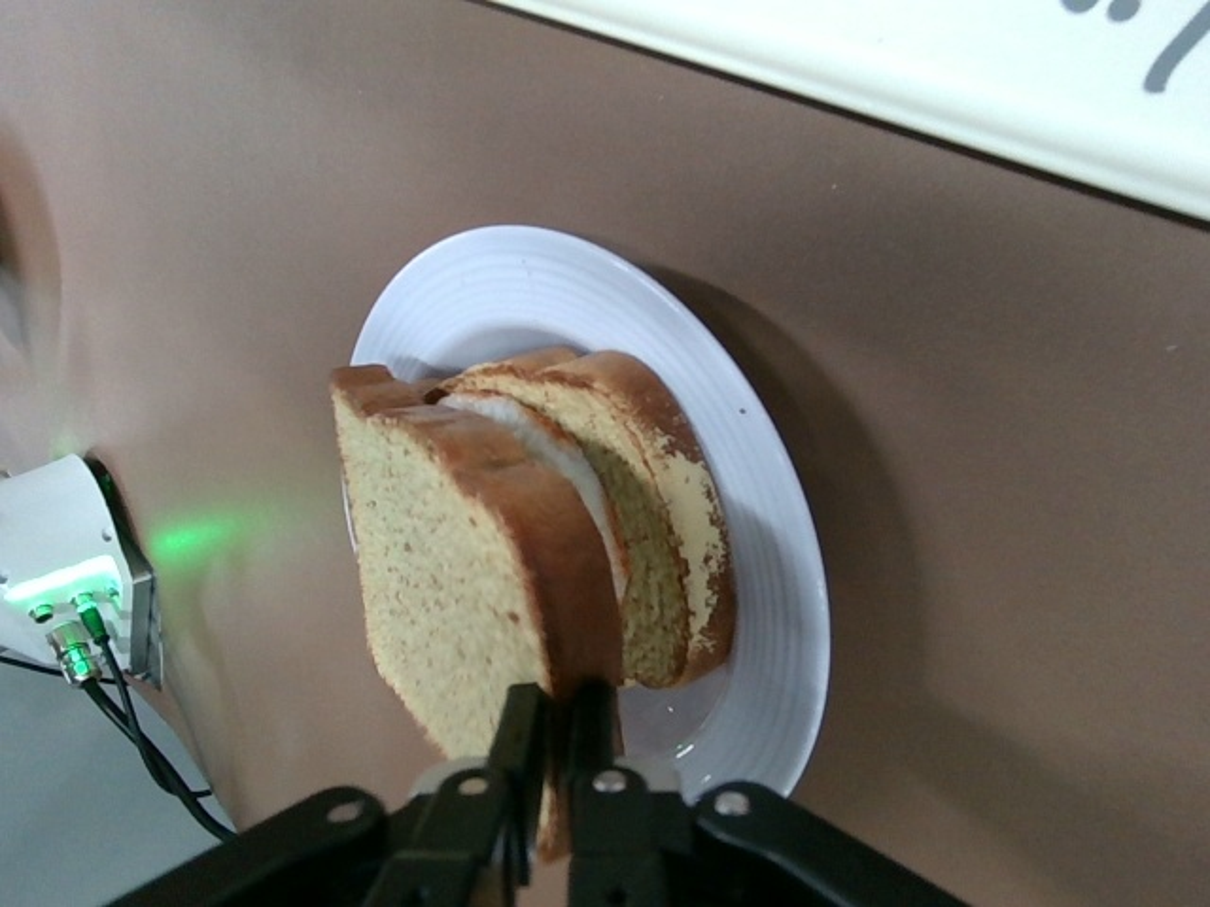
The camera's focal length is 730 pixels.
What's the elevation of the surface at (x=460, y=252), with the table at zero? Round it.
3cm
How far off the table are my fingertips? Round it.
9cm
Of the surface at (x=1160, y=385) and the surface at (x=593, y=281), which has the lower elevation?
The surface at (x=1160, y=385)
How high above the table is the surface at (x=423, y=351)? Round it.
3cm
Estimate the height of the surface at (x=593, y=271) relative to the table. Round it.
3cm
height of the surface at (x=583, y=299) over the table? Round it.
3cm
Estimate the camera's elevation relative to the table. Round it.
19cm
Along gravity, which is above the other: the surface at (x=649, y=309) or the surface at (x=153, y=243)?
The surface at (x=649, y=309)
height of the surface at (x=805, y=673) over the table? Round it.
3cm
